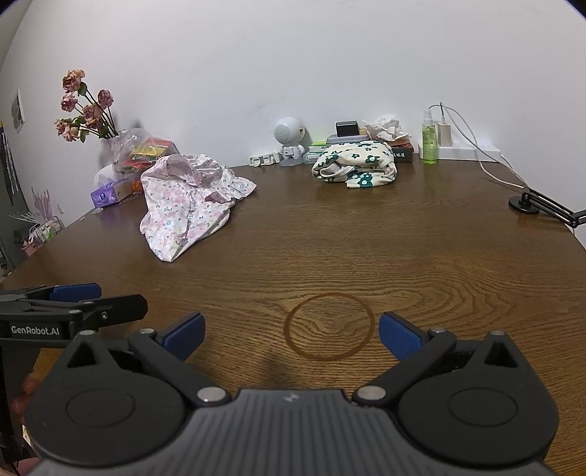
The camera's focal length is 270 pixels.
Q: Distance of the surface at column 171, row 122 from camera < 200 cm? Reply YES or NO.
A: YES
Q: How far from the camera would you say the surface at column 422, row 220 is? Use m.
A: The depth is 0.331 m.
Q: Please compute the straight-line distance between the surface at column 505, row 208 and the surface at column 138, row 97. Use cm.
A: 116.3 cm or so.
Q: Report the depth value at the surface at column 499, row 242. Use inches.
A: The depth is 10.1 in.
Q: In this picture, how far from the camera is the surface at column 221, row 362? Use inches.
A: Its depth is about 7.7 in.
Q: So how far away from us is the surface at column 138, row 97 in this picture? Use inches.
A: It's roughly 31.7 in from the lens.
